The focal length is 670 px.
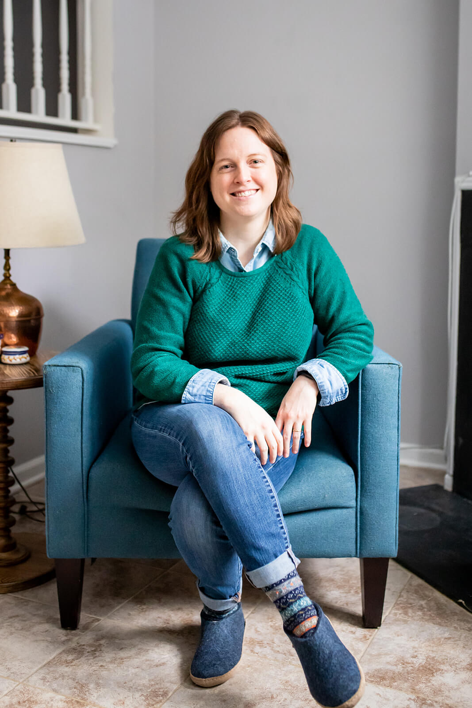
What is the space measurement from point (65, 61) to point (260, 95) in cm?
72

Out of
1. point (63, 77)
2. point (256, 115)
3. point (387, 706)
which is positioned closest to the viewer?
point (387, 706)

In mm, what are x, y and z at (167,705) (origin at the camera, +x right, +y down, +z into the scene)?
(-129, 658, 1262)

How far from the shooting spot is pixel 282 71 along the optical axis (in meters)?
2.51

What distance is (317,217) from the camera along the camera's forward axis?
256 cm

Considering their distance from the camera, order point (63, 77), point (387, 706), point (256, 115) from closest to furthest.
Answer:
point (387, 706) → point (256, 115) → point (63, 77)

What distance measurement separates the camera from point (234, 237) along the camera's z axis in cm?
154

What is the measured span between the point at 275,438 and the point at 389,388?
0.29 metres

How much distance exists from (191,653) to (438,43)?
2063 millimetres

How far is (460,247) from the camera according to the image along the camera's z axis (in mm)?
2229

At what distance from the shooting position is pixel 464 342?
2.25 meters

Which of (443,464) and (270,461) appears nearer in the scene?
(270,461)

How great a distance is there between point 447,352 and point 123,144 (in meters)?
1.45

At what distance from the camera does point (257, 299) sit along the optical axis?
1487mm

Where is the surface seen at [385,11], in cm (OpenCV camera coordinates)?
(52, -119, 235)

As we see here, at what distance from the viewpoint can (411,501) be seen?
2.23 metres

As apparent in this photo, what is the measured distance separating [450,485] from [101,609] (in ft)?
4.27

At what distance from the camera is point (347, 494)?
145 centimetres

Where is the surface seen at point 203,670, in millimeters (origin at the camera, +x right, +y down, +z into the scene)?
(-63, 615, 1308)

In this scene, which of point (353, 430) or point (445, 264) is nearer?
point (353, 430)

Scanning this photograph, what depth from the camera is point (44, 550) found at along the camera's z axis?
185 centimetres

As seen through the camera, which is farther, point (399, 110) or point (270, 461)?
point (399, 110)

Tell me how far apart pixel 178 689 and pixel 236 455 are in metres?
0.49
